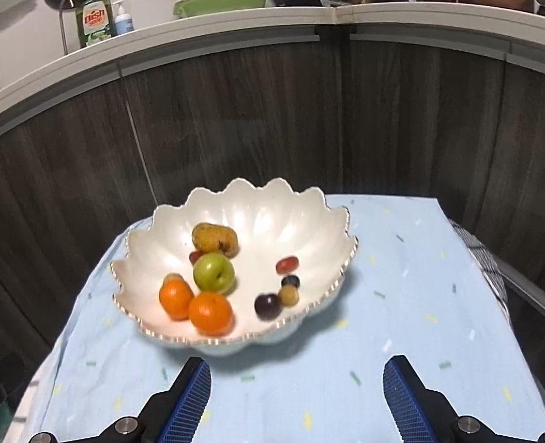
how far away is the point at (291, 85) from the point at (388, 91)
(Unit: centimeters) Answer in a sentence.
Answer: A string stretched from the point at (388, 91) to the point at (291, 85) would measure 19.3 cm.
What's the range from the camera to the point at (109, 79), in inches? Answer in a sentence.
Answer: Seen from the camera, the point at (109, 79) lies at a depth of 18.1 in.
